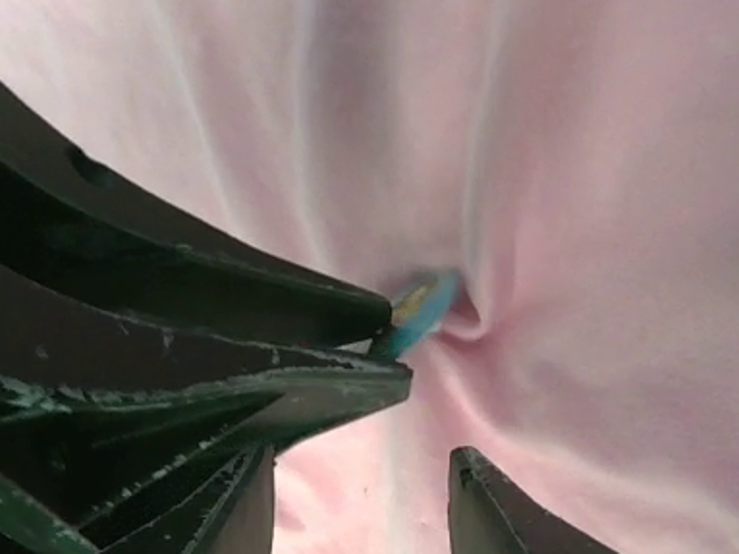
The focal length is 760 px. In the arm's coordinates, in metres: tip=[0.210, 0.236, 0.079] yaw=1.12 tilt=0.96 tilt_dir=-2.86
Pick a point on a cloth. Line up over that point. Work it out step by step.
Cloth: pixel (676, 132)
Going straight down, the gripper lands at: (519, 405)
Gap right in the image ≈ 0.034 m
Gap up in the image ≈ 0.064 m
Image right, in the arm's axes = (cos(yaw), sin(yaw)) = (cos(1.12), sin(1.12)) = (0.436, 0.900)
Image up, in the arm's axes = (-sin(yaw), cos(yaw)) = (-0.900, 0.436)
Move = gap right * image right + gap up * image up = 0.034 * (0.436, 0.900) + 0.064 * (-0.900, 0.436) = (-0.043, 0.059) m
New position = tip + move = (0.210, 0.236) + (-0.043, 0.059) = (0.167, 0.295) m
Distance to move = sqrt((-0.043)^2 + 0.059^2) = 0.073 m
Already lined up (within 0.02 m)? 0.073 >= 0.02, so no
